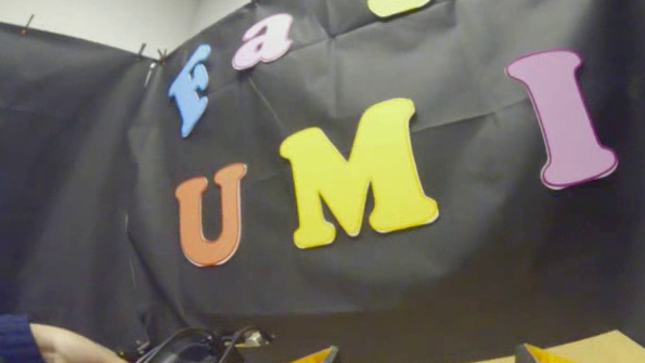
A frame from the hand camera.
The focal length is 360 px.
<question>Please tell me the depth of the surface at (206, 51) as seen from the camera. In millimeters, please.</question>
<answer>The camera is 822 millimeters from the surface at (206, 51).</answer>
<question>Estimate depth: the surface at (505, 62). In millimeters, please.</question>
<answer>Close to 452 millimeters.</answer>
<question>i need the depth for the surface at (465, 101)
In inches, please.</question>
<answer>Approximately 19.4 inches.</answer>
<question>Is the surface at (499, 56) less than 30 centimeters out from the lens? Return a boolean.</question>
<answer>false</answer>
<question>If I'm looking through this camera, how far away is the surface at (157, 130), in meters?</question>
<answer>Estimated at 0.866 meters.</answer>
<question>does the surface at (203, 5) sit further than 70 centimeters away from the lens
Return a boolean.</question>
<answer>true</answer>
